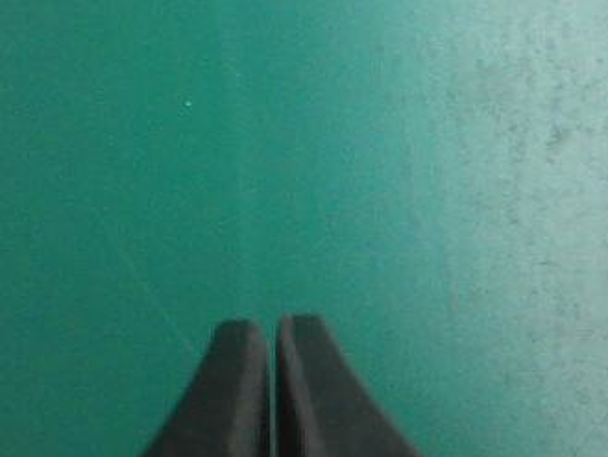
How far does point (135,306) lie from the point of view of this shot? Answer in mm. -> 361
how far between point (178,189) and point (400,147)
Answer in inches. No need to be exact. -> 4
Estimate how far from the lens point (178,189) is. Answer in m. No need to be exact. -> 0.37
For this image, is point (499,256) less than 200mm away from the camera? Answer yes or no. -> no
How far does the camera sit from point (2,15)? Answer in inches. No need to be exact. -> 16
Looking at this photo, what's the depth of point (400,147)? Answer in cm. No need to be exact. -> 35
